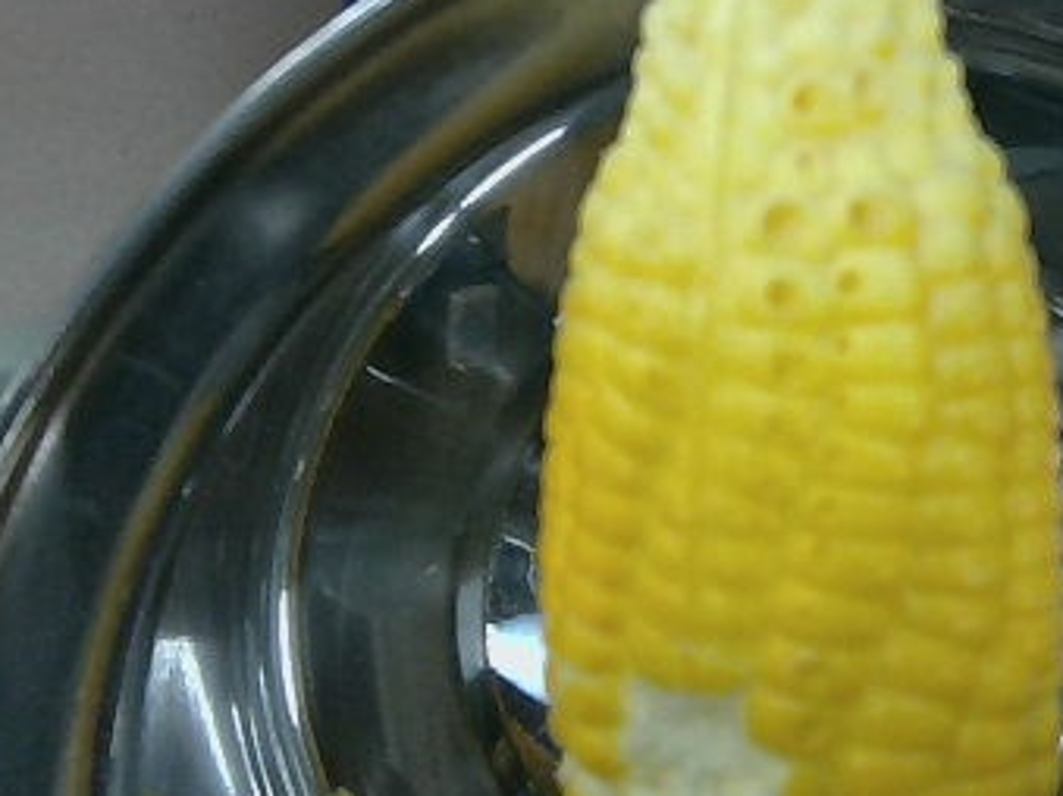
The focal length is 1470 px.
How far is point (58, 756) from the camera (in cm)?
15.7
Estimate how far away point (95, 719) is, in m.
0.162
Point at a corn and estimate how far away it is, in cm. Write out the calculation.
Location: (804, 518)
Edges: (553, 391), (1055, 391)
Apparent size = 1055 - 553 = 502 px
Real size ≈ 4.1 cm
Depth = focal length · real size / apparent size = 1470 · 4.1 / 502 = 12.0 cm
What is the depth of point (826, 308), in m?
0.111
